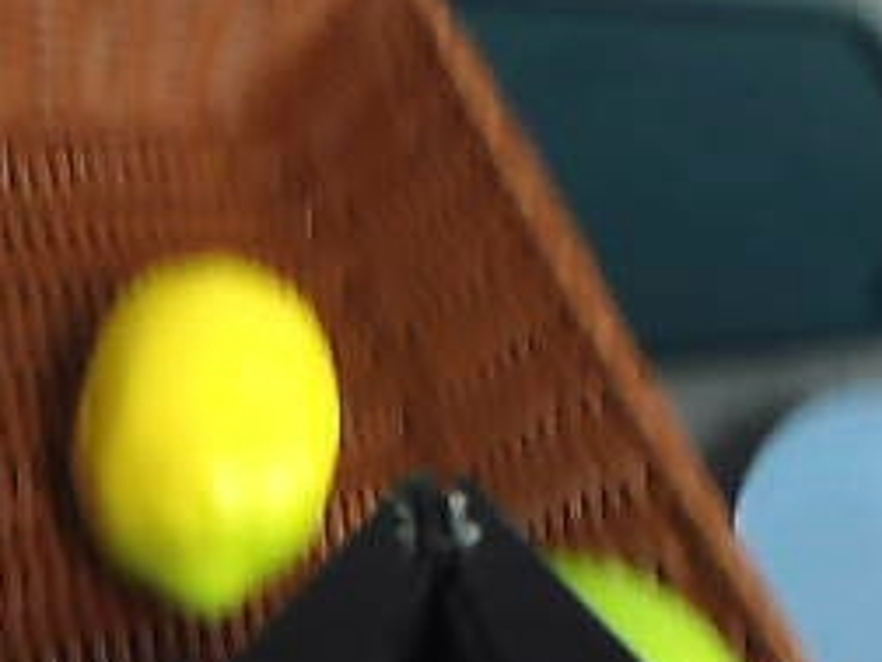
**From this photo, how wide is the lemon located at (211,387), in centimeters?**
Probably around 5.3 cm.

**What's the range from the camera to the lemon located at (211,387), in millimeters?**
That's 318 mm.

